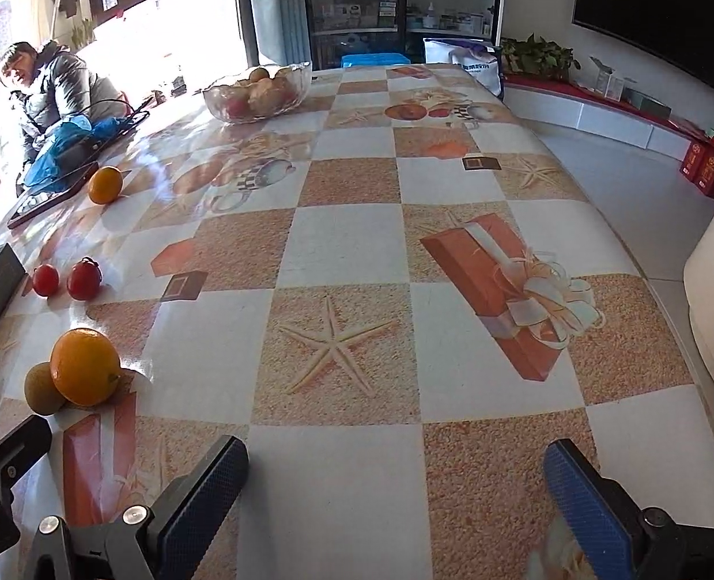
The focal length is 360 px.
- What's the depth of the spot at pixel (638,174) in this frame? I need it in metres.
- 1.370m
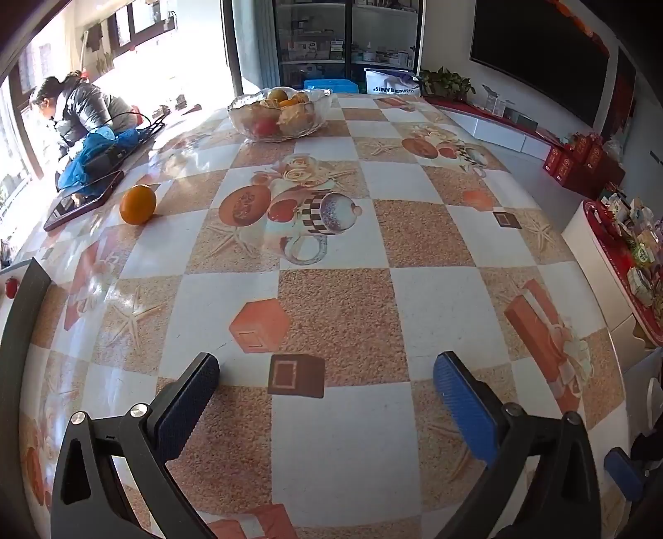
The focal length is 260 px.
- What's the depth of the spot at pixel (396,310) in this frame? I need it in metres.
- 0.129m
